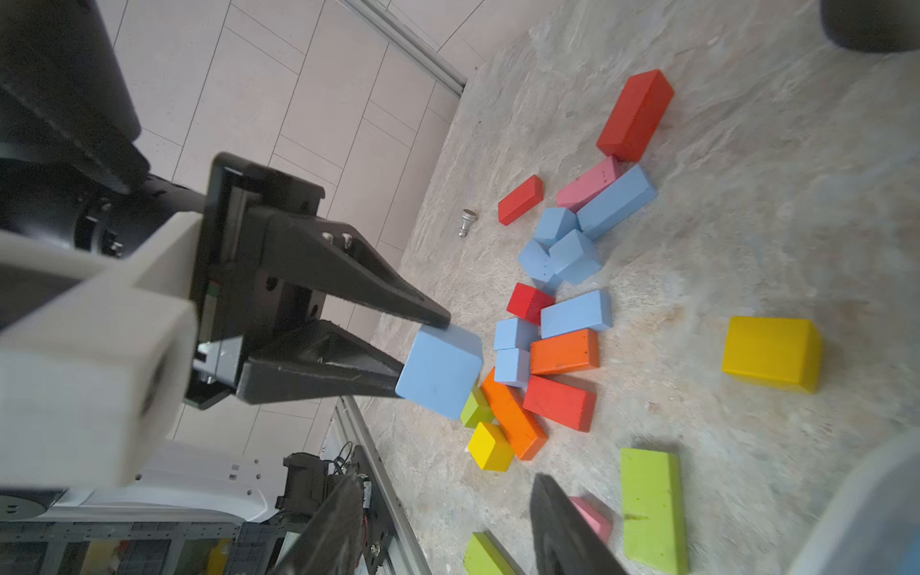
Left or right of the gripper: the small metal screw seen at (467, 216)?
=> right
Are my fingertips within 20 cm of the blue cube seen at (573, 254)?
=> nope
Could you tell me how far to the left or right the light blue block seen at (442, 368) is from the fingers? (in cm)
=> left: 0.3
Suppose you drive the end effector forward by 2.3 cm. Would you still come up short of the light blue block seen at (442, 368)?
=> yep
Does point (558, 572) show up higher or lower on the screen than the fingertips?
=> lower
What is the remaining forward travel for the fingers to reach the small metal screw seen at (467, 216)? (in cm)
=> 43.5
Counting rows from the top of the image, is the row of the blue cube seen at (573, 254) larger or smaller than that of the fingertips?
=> smaller
